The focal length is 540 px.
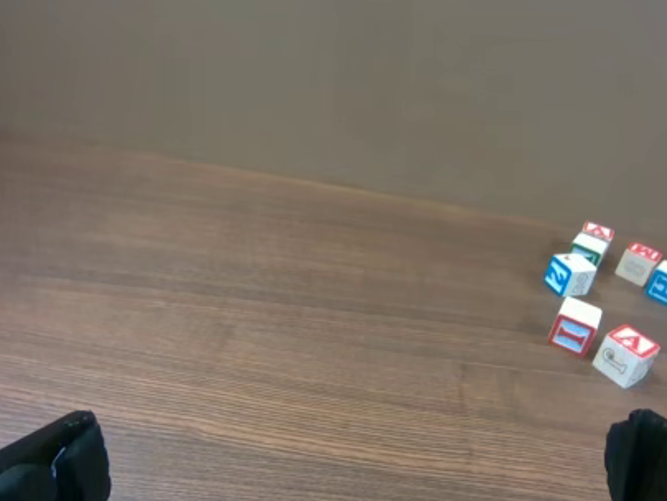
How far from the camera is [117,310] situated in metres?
0.388

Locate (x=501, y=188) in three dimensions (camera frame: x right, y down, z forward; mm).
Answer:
(197, -72, 615)

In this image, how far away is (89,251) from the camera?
0.447 m

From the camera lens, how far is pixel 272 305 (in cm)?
41.4

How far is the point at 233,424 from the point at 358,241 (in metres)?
0.247

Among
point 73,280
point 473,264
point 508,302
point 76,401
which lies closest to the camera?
point 76,401

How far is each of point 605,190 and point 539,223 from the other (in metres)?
0.085

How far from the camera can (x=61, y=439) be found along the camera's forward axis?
0.280ft

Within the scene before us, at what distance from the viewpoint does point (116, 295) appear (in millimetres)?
401

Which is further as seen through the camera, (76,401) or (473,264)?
(473,264)

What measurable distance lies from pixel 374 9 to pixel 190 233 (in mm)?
287

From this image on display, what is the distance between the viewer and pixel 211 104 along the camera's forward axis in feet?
1.972

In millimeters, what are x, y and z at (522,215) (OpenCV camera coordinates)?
(227, -42, 627)

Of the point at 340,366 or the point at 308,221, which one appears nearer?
the point at 340,366

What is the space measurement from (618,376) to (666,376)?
0.051 m

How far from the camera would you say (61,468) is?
0.279ft

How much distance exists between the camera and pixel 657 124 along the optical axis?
0.558 meters

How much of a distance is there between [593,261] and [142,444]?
42.6cm

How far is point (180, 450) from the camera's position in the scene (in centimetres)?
29.4

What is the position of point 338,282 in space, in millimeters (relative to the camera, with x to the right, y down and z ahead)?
(5, 27, 453)

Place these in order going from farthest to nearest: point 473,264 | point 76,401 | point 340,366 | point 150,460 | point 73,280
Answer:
1. point 473,264
2. point 73,280
3. point 340,366
4. point 76,401
5. point 150,460

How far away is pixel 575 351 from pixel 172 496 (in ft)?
1.006
